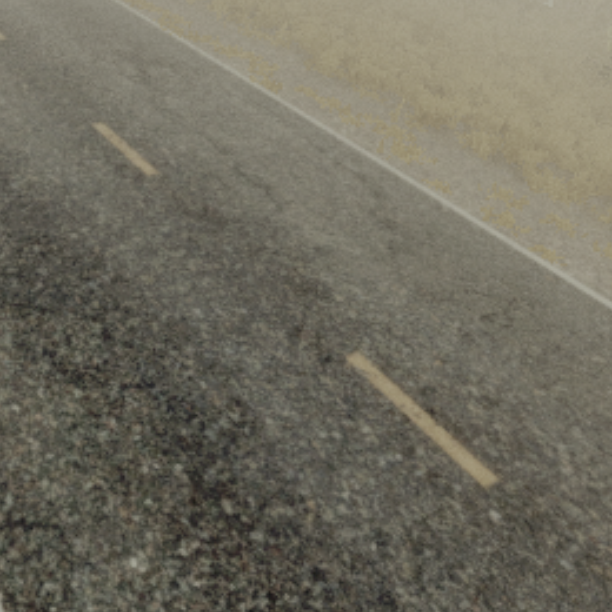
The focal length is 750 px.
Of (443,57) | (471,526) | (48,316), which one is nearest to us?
(471,526)

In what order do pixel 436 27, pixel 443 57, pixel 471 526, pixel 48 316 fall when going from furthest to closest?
pixel 436 27 → pixel 443 57 → pixel 48 316 → pixel 471 526

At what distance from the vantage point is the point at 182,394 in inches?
248

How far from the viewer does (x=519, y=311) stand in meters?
8.62

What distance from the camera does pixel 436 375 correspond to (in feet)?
24.0

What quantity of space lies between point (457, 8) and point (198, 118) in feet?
39.7

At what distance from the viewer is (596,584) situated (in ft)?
19.6

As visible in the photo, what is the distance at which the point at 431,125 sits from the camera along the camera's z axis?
1324cm

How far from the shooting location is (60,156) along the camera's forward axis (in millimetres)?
8823

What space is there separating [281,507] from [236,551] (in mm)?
495

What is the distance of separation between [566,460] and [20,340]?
4.54 m

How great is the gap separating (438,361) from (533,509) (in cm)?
155

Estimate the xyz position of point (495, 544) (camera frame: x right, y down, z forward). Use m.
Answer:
(1.22, 1.55, 6.00)

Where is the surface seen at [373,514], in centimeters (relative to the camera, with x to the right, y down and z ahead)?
(41, 139, 590)

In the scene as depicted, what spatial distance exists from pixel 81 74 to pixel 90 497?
777 centimetres

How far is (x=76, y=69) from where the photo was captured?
36.6ft

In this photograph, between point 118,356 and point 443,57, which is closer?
point 118,356

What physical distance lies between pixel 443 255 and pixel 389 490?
378 cm

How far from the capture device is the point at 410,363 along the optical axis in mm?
7355

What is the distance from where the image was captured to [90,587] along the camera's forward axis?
492 centimetres

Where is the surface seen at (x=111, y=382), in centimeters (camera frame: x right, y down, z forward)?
(-159, 60, 621)

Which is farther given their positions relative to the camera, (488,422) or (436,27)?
(436,27)

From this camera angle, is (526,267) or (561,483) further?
(526,267)
